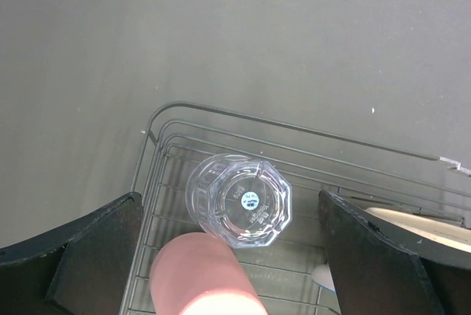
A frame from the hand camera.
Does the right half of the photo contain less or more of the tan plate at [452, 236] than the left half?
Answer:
more
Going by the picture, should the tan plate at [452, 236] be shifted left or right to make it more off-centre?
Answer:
right
